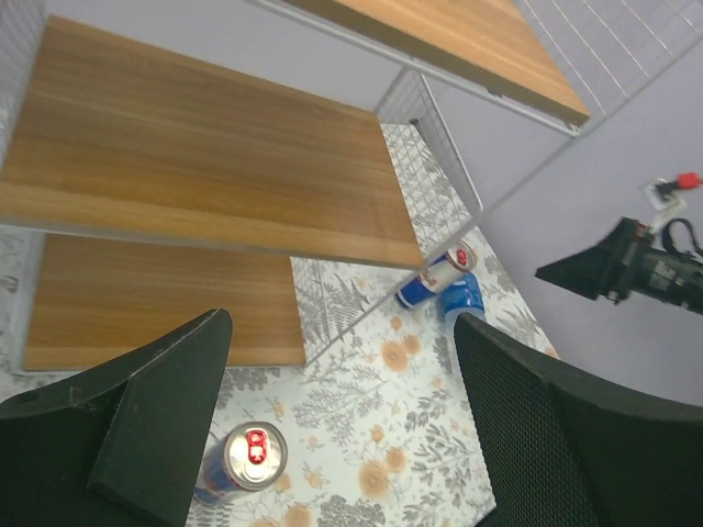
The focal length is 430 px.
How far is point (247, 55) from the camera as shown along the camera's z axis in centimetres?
67.2

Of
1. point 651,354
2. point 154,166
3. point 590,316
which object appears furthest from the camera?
point 590,316

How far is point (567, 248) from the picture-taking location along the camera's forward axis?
0.812 meters

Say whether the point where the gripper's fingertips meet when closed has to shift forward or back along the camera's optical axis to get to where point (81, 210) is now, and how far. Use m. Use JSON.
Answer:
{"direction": "forward", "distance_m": 0.097}

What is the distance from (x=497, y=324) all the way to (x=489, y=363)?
0.708 meters

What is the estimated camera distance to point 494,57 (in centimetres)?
21.9

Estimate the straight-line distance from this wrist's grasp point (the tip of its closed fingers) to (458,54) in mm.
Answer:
136

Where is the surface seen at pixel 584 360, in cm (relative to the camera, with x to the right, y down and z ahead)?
(46.7, 17.9, 82.3)

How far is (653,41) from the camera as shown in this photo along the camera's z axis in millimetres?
648

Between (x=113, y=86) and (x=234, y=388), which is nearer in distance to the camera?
(x=113, y=86)

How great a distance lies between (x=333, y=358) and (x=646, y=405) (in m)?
0.516

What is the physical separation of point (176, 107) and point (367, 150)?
0.558ft

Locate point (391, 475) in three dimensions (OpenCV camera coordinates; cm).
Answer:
(6.0, 25.5, 52.5)

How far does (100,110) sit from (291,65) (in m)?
0.501

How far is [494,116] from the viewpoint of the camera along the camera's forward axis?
0.890m

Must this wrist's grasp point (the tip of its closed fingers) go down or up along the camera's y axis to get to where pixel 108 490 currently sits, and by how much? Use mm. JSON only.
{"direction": "down", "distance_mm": 22}

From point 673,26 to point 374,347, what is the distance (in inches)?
24.74

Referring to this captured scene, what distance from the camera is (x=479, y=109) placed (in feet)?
3.002

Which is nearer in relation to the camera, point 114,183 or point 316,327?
point 114,183

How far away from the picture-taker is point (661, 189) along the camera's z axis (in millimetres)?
490

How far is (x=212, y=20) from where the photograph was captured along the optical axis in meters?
0.598

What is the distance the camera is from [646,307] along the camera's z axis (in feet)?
2.387

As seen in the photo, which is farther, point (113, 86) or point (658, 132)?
point (658, 132)

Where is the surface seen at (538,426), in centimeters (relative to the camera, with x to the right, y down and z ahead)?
(3.8, 3.1, 8.3)

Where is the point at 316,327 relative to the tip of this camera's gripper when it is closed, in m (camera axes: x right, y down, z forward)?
(-0.034, 0.063, 0.435)

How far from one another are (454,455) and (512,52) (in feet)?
1.691

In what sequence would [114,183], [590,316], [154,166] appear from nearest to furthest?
[114,183] < [154,166] < [590,316]
